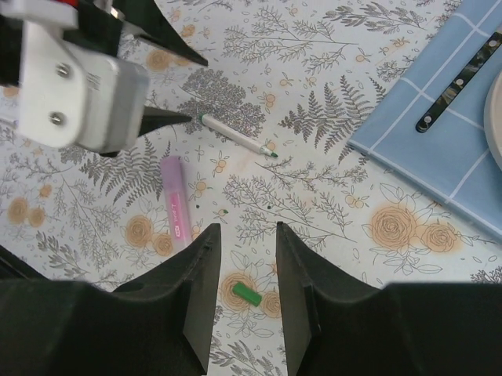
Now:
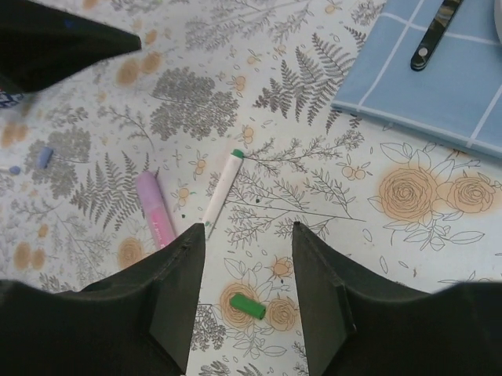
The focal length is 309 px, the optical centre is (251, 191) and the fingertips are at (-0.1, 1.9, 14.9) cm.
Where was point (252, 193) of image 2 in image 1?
[265, 200]
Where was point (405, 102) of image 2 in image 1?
[407, 156]
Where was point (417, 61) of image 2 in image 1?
[422, 125]
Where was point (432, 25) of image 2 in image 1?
[439, 100]
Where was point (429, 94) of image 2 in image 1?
[425, 154]
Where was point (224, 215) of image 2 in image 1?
[237, 213]
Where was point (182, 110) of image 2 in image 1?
[210, 110]
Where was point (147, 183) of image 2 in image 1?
[169, 171]
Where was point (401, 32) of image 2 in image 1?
[414, 97]
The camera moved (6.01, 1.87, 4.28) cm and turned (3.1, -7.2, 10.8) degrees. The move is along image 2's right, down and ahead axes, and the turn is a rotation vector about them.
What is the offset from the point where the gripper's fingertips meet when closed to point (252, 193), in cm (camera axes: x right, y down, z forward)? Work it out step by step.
Match in image 1: (265, 200)
Lens distortion: small
Without the rotation = (265, 200) rotated by (-3.1, 7.2, -10.8) degrees = (307, 210)
Shift in x = 307 - 252 = 55 px
Pixels from centre = 307 - 251 = 56 px
Depth = (focal length · move right - pixels from centre · move ahead) / shift = (309 · 6.01 - 56 · 4.28) / 55 = (1857.09 - 239.68) / 55 = 1617.41 / 55 = 29.4 cm
Right of the camera = (x - centre x) · depth / focal length = (252 - 251) · 29.4 / 309 = 0.1 cm
Down from the camera = (y - centre y) · depth / focal length = (193 - 191) · 29.4 / 309 = 0.2 cm
Offset = (right, down, depth) - fingertips = (0.1, 0.2, 29.4) - (-0.1, 1.9, 14.9) = (0.2, -1.7, 14.5) cm
Between the fingers? no
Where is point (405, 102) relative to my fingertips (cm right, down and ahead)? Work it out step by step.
Match in image 1: (407, 156)
Lens distortion: small
Without the rotation = (407, 156) rotated by (-3.1, 7.2, -10.8) degrees = (449, 137)
Shift in x = 449 - 405 = 44 px
Pixels from centre = 449 - 251 = 198 px
Depth = (focal length · move right - pixels from centre · move ahead) / shift = (309 · 6.01 - 198 · 4.28) / 44 = (1857.09 - 847.44) / 44 = 1009.65 / 44 = 22.9 cm
Right of the camera ≈ 11.5 cm
Down from the camera ≈ -6.7 cm
Offset = (right, down, depth) - fingertips = (11.5, -6.7, 22.9) - (-0.1, 1.9, 14.9) = (11.6, -8.6, 8.0) cm
Between the fingers? no
